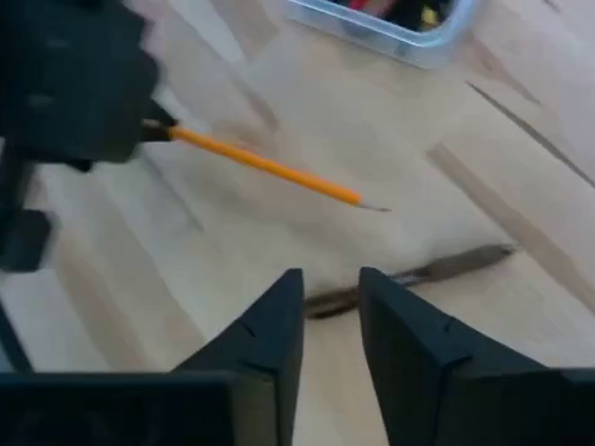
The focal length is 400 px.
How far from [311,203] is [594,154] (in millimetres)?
148

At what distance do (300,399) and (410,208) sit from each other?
5.05 inches

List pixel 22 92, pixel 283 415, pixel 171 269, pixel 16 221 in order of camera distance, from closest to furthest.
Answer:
pixel 283 415, pixel 22 92, pixel 16 221, pixel 171 269

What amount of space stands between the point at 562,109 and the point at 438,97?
0.201 ft

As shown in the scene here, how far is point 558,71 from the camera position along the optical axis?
0.669 feet

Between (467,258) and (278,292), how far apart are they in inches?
6.11

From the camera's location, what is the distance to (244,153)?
25.7 cm

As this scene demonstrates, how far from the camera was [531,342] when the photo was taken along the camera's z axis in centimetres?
19.7

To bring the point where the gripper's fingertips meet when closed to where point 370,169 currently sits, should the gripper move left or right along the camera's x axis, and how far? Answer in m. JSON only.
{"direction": "right", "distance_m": 0.031}

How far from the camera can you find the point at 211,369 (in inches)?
2.26

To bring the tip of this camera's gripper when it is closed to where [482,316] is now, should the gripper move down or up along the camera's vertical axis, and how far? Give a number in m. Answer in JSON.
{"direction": "down", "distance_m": 0.030}

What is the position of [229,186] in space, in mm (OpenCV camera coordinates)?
(-45, -24, 269)

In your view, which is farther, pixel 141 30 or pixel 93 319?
pixel 93 319

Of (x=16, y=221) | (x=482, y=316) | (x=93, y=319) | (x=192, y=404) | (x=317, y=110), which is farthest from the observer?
(x=93, y=319)

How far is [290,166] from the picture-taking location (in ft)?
0.83

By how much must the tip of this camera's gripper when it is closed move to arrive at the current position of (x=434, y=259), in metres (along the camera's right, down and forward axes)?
(0.063, 0.001, 0.108)

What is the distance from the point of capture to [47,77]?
136mm

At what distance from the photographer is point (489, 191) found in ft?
0.69

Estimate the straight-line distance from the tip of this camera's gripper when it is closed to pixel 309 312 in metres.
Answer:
0.14

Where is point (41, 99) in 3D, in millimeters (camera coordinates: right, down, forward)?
(-88, -43, 138)

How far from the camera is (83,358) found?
0.30 meters

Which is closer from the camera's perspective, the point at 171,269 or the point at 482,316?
the point at 482,316

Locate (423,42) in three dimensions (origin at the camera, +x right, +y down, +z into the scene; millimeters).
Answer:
(61, -88, 196)

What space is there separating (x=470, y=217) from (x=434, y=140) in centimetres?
4.7

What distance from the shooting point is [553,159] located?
0.659 ft

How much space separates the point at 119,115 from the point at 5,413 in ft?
0.46

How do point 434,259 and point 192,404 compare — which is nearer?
point 192,404
